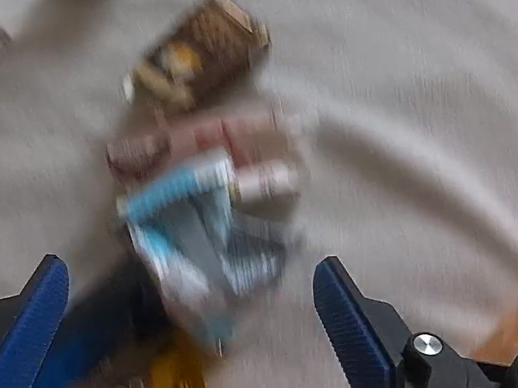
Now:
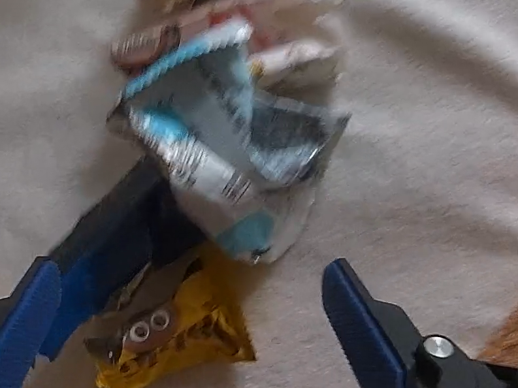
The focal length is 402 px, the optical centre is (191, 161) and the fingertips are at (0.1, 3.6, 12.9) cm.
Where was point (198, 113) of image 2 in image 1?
[185, 232]
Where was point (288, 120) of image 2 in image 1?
[256, 241]
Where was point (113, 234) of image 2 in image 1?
[100, 307]
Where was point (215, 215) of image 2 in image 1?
[188, 313]
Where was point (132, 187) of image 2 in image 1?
[118, 276]
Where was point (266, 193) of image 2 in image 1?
[234, 304]
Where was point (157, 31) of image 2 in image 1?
[150, 143]
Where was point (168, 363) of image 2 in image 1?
out of view
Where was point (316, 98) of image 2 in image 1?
[280, 214]
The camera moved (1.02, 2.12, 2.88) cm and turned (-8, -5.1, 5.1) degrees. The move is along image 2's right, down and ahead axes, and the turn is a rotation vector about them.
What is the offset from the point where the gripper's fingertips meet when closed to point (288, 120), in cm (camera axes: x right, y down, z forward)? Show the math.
Match in image 1: (256, 241)
Lens distortion: small
Without the rotation = (256, 241) rotated by (8, 5.1, -5.1) degrees = (296, 177)
Disparity in y = 177 − 120 = 57 px
Pixels from centre = 177 − 161 = 16 px
Depth = (focal length × move down − pixels from centre × move ahead) ÷ disparity = (402 × 2.12 − 16 × 2.88) ÷ 57 = (852.24 − 46.08) ÷ 57 = 806.16 ÷ 57 = 14.1 cm
Right of the camera = (x − centre x) × depth ÷ focal length = (288 − 191) × 14.1 ÷ 402 = 3.4 cm
Down from the camera = (y − centre y) × depth ÷ focal length = (120 − 161) × 14.1 ÷ 402 = -1.4 cm
From the fingertips = (right, down, depth) − fingertips = (3.4, -1.4, 14.1) − (0.1, 3.6, 12.9) = (3.3, -5.0, 1.2) cm
Would closing now pinch that exact spot? no
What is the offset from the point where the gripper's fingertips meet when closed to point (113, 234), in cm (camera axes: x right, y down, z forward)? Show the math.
Match in image 1: (100, 307)
Lens distortion: too large to triangulate
Depth by eye ≈ 14.5 cm
Right of the camera = (x − centre x) × depth ÷ focal length = (113 − 191) × 14.5 ÷ 402 = -2.8 cm
Down from the camera = (y − centre y) × depth ÷ focal length = (234 − 161) × 14.5 ÷ 402 = 2.6 cm
From the fingertips = (right, down, depth) − fingertips = (-2.8, 2.6, 14.5) − (0.1, 3.6, 12.9) = (-2.9, -1.0, 1.6) cm
Would closing now pinch that exact spot? no
